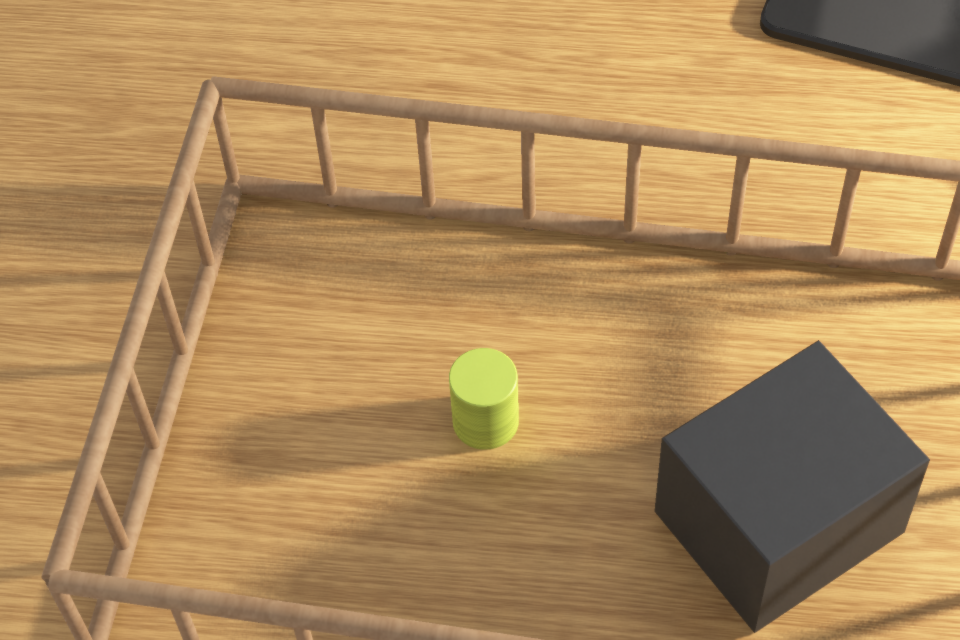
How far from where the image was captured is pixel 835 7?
3.132ft

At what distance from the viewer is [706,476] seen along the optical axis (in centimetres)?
74.5

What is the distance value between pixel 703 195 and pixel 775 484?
0.669ft

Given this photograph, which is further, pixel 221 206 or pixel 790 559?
pixel 221 206

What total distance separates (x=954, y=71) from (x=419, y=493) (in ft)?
1.136

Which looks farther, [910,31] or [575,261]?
[910,31]

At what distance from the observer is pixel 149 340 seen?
2.846ft

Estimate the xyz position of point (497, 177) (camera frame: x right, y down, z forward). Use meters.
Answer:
(0.009, -0.069, 0.913)

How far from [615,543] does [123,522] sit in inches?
8.31

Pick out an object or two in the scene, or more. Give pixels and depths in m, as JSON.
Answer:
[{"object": "cylinder", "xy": [484, 398], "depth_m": 0.800}]

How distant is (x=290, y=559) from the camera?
0.804m

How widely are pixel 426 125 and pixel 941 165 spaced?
0.226 m

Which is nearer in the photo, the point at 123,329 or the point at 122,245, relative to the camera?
the point at 123,329

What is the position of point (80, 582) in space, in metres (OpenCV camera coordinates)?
(-0.151, 0.099, 0.710)

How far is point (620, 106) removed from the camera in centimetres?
93.5

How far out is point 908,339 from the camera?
855 mm

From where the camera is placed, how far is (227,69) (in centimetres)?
95.6

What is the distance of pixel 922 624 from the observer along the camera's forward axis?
30.65 inches
